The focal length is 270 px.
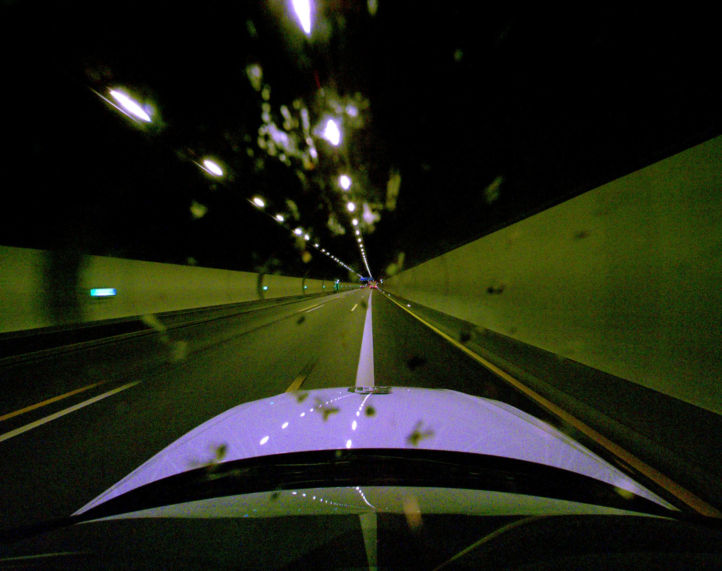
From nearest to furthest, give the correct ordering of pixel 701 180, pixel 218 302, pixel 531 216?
pixel 701 180
pixel 531 216
pixel 218 302

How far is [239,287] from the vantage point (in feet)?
87.2

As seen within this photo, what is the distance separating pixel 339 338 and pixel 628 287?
6.35 meters

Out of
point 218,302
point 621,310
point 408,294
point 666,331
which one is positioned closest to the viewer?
point 666,331

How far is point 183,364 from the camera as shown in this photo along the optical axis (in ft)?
17.9

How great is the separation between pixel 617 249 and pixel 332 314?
12113 millimetres

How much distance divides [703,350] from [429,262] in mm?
14342

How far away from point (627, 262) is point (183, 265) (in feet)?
70.6

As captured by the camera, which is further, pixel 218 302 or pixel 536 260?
pixel 218 302

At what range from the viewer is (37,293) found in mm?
10413

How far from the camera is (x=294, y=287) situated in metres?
45.5

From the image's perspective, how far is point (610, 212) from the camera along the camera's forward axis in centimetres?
435

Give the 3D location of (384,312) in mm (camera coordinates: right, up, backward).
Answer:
(1030, -1602, -15293)

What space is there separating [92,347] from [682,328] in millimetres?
11785

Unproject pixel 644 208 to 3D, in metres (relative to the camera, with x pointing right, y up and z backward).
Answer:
(3.96, 1.06, -3.84)

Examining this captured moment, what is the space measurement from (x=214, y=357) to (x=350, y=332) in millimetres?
4076

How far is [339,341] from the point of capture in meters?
7.45

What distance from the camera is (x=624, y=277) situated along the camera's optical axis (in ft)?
13.9

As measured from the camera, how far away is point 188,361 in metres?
5.67

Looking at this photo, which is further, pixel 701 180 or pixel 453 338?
pixel 453 338

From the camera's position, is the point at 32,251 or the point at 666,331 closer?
the point at 666,331

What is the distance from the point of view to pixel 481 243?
9.27 metres

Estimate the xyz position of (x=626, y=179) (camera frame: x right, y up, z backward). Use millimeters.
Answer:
(3852, 1527, -4002)
